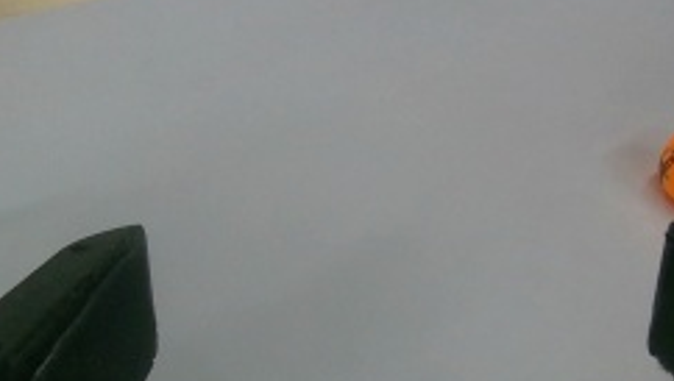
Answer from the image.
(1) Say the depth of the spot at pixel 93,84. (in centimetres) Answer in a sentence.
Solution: The spot at pixel 93,84 lies at roughly 27.5 cm from the camera.
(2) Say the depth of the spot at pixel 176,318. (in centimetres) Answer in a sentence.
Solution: The spot at pixel 176,318 lies at roughly 20.8 cm from the camera.
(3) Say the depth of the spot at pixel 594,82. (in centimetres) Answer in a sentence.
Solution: The spot at pixel 594,82 lies at roughly 33.1 cm from the camera.
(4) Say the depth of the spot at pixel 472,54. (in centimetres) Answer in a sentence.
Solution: The spot at pixel 472,54 lies at roughly 33.1 cm from the camera.
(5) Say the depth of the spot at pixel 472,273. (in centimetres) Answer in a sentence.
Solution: The spot at pixel 472,273 lies at roughly 23.7 cm from the camera.
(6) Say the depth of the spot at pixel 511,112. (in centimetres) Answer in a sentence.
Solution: The spot at pixel 511,112 lies at roughly 30.4 cm from the camera.
